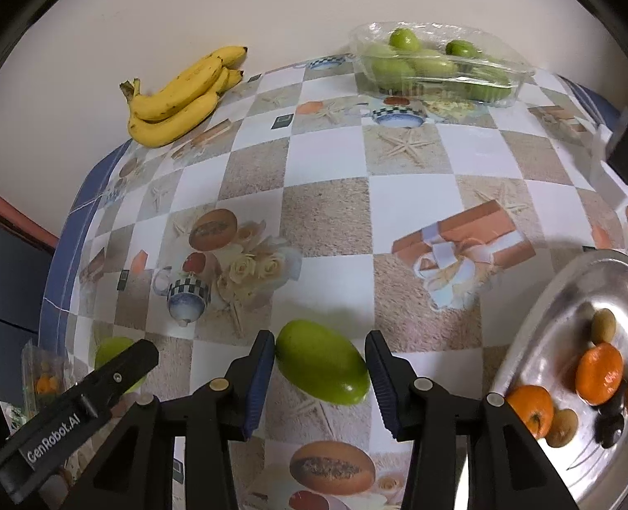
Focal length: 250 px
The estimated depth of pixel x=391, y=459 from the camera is 0.103m.
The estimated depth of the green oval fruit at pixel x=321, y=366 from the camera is 0.097m.
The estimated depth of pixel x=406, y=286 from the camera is 0.141m.
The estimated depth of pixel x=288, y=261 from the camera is 0.169m.
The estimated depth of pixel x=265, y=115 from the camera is 0.248m.
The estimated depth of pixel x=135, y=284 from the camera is 0.210m.
